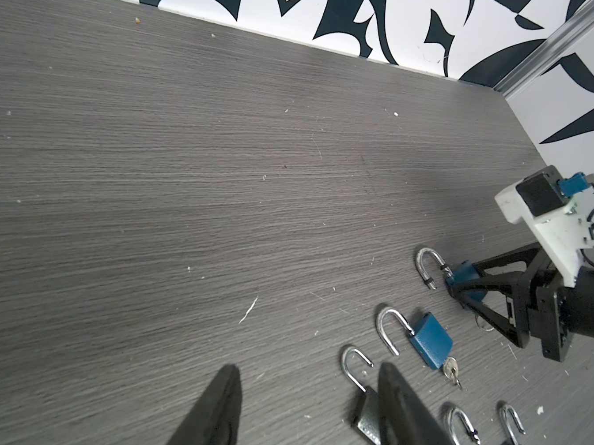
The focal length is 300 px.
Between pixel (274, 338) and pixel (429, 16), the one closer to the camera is pixel (274, 338).
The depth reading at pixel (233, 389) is 8.1cm.
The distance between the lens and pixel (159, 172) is 26.3cm.
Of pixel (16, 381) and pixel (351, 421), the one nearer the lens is pixel (16, 381).
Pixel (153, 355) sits 20.7cm from the camera.
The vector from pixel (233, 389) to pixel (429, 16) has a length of 60.6cm.
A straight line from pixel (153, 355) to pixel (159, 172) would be 14.0cm long.
